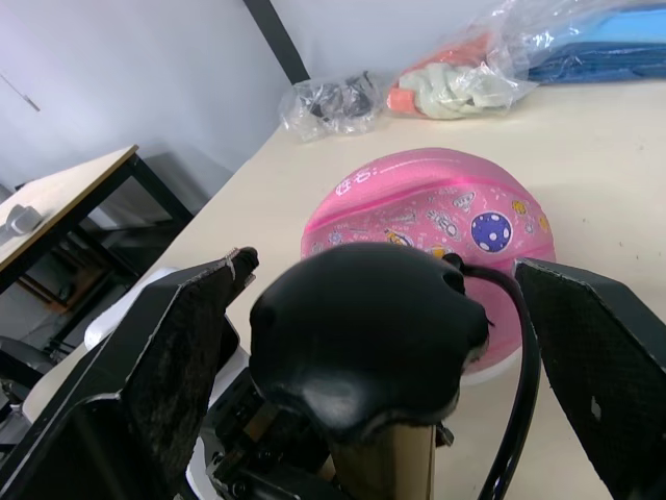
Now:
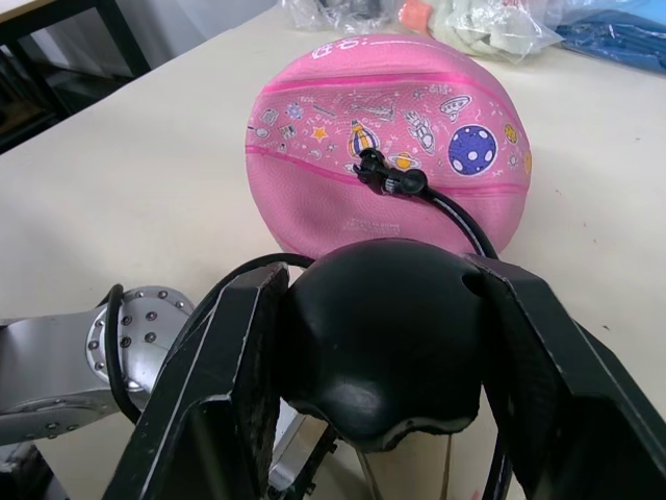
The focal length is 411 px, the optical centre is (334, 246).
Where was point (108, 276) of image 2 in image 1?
hidden
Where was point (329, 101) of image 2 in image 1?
[361, 222]
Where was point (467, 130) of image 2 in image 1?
[481, 218]
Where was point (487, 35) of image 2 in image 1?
[470, 99]
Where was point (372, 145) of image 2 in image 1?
[406, 244]
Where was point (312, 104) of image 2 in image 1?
[348, 228]
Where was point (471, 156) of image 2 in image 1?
[492, 237]
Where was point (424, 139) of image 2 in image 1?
[448, 229]
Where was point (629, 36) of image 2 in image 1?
[595, 60]
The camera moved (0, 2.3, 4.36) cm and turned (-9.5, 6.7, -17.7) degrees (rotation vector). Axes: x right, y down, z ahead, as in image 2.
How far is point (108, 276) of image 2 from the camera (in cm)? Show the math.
Match in image 1: hidden, so can't triangulate
Estimated depth ~ 36.2 cm
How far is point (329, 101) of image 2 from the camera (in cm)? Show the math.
Match in image 1: (361, 222)
Lens distortion: small
Without the rotation = (361, 222) rotated by (9.5, -6.7, 17.7) degrees = (330, 156)
Parallax in y = 156 - 101 = 55 px
Pixels from centre = 156 - 246 = -90 px
Depth = (focal length * move down - pixels from centre * move ahead) / parallax = (411 * 2.3 - (-90) * 4.36) / 55 = (945.3 - (-392.4)) / 55 = 1337.7 / 55 = 24.3 cm
